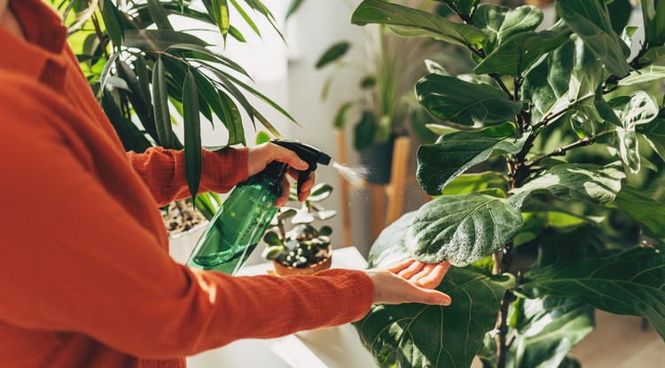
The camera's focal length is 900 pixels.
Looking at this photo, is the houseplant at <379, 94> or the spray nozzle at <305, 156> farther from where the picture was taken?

The houseplant.

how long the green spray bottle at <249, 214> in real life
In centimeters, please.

23.1 centimeters.

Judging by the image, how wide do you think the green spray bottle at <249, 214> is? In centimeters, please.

7.0 centimeters.

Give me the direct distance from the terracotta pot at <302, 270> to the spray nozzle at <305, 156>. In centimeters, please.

26.1 centimeters.

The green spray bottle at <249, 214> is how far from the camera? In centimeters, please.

129.1 centimeters.

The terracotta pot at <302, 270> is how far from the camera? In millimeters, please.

1477 millimeters.

